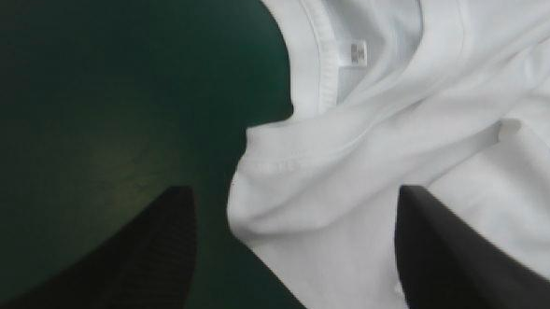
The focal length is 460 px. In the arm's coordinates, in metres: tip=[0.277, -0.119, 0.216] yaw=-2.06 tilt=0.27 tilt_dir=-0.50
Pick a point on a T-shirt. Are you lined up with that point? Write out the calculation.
T-shirt: pixel (434, 16)
Spot straight below the gripper: (297, 134)
Offset right in the picture ~ 0.075 m
Offset up in the picture ~ 0.060 m
Picture right, in the arm's axes = (cos(yaw), sin(yaw)) = (cos(-2.06), sin(-2.06)) = (-0.470, -0.883)
Picture up, in the arm's axes = (-sin(yaw), cos(yaw)) = (0.883, -0.470)
Move = offset right * picture right + offset up * picture up = 0.075 * (-0.470, -0.883) + 0.060 * (0.883, -0.470) = (0.018, -0.094) m
New position = tip + move = (0.277, -0.119) + (0.018, -0.094) = (0.295, -0.213) m
Distance to move = sqrt(0.018**2 + (-0.094)**2) = 0.096 m
Lined up (within 0.02 m)? 0.096 >= 0.02, so no
